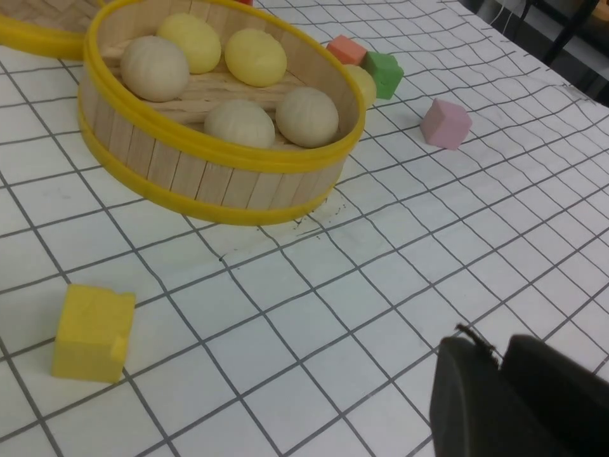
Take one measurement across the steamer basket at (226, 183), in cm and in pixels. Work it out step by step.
True size ≈ 19.3 cm
Edges: (84, 60), (344, 159)
Apparent size = √((344 − 84)² + (159 − 60)²) = 278 px
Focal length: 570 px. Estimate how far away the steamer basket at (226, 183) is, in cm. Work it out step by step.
Distance = focal length × true size / apparent size = 570 × 19.3 / 278 = 39.6 cm
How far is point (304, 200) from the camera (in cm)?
42.7
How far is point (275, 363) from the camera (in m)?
0.338
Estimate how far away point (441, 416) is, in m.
0.110
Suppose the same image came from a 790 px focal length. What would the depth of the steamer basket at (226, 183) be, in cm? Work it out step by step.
Distance = focal length × true size / apparent size = 790 × 19.3 / 278 = 54.8 cm
